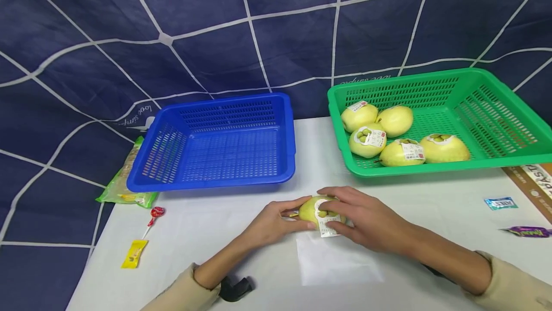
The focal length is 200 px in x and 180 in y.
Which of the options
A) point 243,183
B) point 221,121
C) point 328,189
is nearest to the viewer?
point 328,189

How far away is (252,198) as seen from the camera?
46.0 cm

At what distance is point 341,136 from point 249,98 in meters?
0.263

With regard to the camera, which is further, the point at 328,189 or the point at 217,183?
the point at 217,183

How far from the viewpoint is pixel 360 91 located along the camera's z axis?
484mm

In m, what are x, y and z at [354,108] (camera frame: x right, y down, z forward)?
(0.177, -0.121, 0.465)

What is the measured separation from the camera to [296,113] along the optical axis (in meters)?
0.552

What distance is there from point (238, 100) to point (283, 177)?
0.913ft

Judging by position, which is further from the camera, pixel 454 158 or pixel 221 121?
pixel 221 121

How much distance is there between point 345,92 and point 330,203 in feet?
1.032

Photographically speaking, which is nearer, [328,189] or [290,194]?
[328,189]

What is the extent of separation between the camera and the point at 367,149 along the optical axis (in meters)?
0.426

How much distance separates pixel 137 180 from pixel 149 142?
0.104 meters

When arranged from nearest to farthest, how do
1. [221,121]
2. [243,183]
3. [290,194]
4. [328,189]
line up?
[328,189], [243,183], [290,194], [221,121]

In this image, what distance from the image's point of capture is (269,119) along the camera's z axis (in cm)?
54.6

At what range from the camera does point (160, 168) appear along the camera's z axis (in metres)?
0.475

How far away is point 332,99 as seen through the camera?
1.471ft

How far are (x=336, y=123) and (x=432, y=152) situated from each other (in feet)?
0.653

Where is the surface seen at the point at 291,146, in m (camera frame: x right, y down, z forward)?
(0.024, -0.021, 0.399)

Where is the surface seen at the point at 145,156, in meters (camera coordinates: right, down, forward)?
(-0.300, 0.002, 0.445)

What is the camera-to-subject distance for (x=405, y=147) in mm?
385

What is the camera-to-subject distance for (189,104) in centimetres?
52.1

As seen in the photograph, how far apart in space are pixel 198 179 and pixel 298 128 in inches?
12.07
